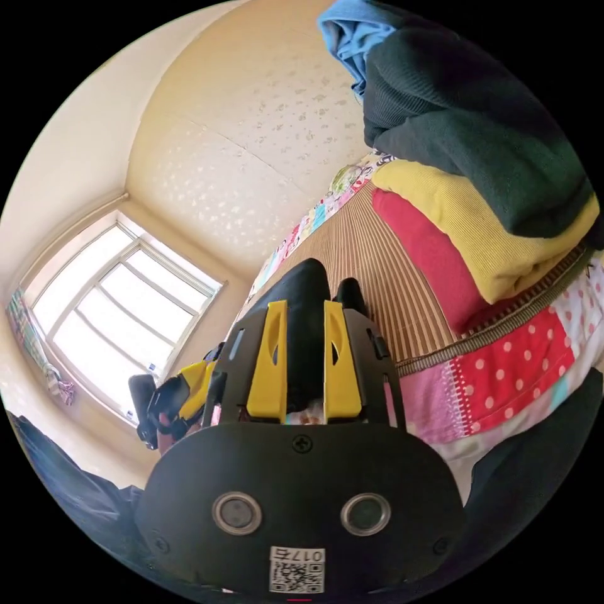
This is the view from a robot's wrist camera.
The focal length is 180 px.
Q: Distance of the surface at [222, 223] from camera < 10 ft? Yes or no?
A: yes
Q: nearer the camera? the surface at [325, 198] or the surface at [257, 333]
Use a full sentence.
A: Checking the surface at [325, 198] against the surface at [257, 333], the one with less depth is the surface at [257, 333].
Q: How far back from the lens is the surface at [176, 168]? Use a full sentence.
A: The surface at [176, 168] appears at a camera distance of 4 ft.
Q: closer one? the surface at [218, 223] / the surface at [258, 156]
Use a full sentence.
A: Of the surface at [218, 223] and the surface at [258, 156], nearest the camera position is the surface at [258, 156].
Q: Next, the distance between the surface at [257, 333] and the surface at [325, 198]. Use a full sentence.
A: distance from the surface at [257, 333] to the surface at [325, 198] is roughly 5 ft
